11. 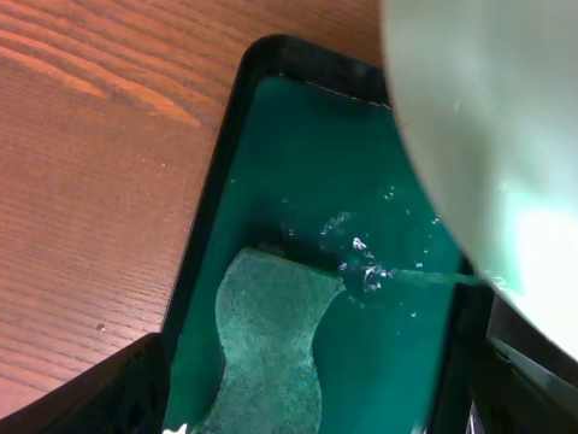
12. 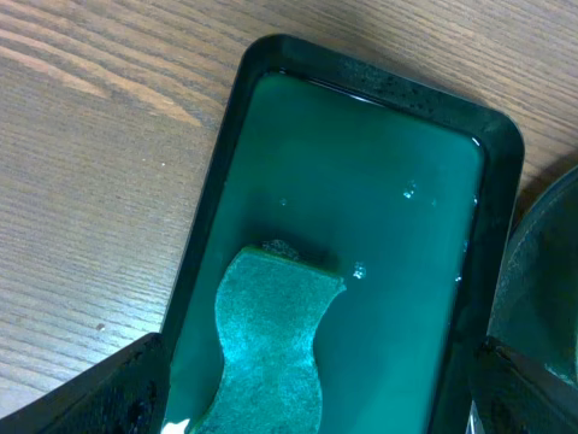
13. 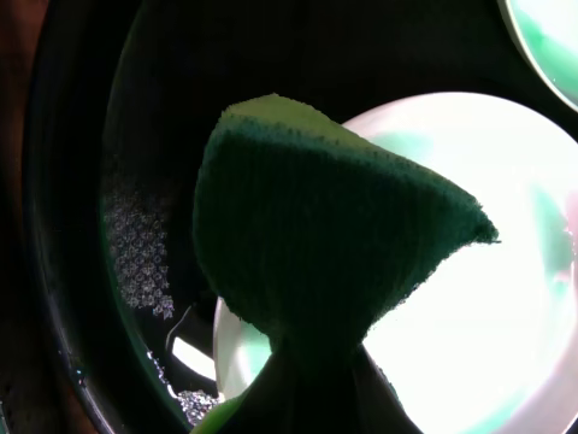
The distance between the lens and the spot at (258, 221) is 88 mm.
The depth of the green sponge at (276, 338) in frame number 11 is 233 mm.
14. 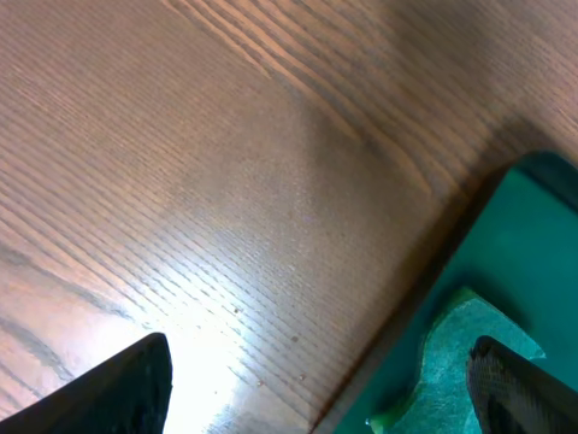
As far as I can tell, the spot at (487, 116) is 268 mm from the camera.
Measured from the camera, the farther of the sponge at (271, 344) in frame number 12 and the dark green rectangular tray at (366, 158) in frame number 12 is the dark green rectangular tray.
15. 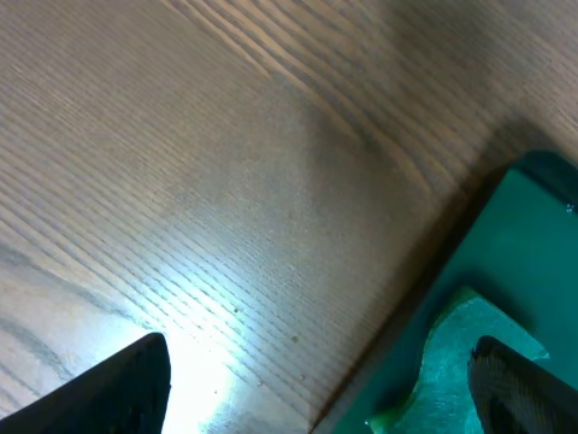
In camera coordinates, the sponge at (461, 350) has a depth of 245 mm.
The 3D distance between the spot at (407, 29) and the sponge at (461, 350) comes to 222 mm.
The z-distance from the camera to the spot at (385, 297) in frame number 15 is 272 mm.
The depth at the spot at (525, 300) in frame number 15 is 269 mm.
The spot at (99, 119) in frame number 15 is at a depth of 271 mm.
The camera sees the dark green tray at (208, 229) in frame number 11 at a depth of 253 mm.
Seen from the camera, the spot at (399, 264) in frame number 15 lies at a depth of 272 mm.
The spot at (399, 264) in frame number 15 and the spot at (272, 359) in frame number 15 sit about 111 mm from each other.
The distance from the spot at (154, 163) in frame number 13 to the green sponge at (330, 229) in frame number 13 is 89 mm.
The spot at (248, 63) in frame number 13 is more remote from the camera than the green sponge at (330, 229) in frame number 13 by 64 mm.
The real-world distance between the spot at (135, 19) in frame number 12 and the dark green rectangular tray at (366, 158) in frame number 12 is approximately 177 mm.
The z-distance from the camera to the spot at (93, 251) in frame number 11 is 249 mm.
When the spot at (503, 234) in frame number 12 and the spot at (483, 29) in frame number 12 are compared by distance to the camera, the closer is the spot at (503, 234) in frame number 12.
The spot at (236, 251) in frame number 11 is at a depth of 255 mm.
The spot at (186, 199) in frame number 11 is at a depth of 257 mm.
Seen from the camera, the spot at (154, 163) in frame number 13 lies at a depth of 146 mm.
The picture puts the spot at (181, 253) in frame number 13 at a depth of 154 mm.
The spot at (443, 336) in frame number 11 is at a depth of 263 mm.
